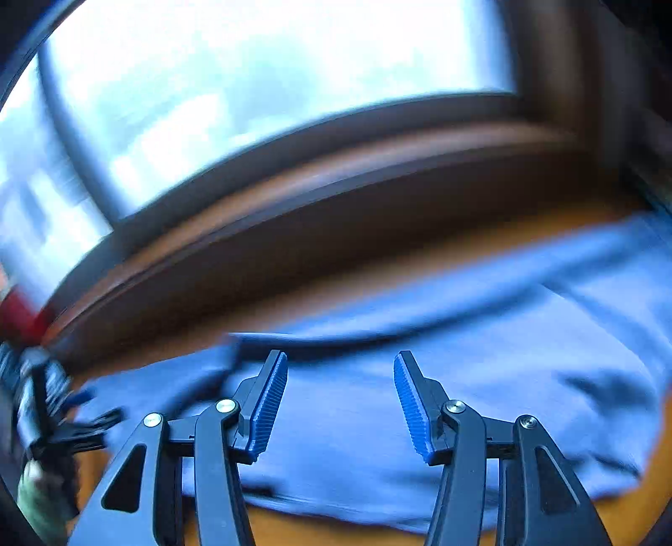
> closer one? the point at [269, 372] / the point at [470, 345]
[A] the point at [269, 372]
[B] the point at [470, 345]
A
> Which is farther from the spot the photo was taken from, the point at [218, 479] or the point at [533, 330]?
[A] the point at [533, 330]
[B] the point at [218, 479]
A
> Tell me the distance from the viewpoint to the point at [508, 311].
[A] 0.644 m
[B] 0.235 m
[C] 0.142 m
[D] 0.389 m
B
